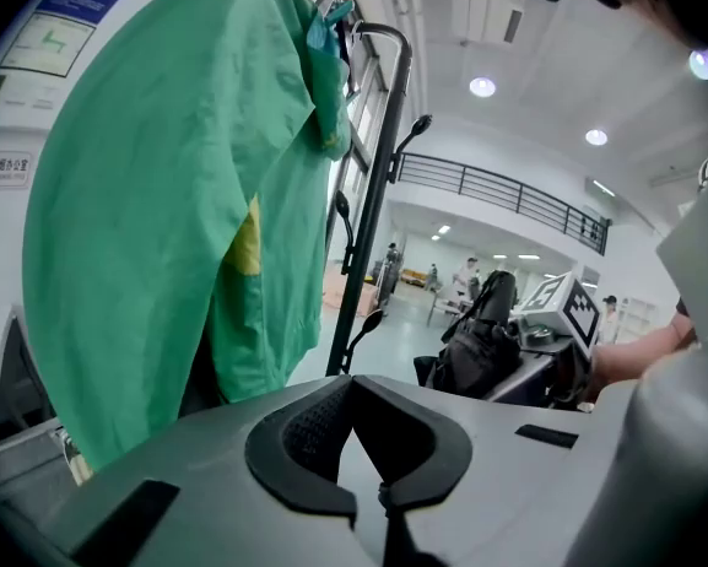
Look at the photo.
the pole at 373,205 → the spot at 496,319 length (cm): 19.2
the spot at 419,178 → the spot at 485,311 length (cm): 500.5
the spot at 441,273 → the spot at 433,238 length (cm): 88.3
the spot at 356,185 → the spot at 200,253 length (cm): 368.2
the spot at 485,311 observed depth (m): 0.173
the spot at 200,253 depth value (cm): 5.5
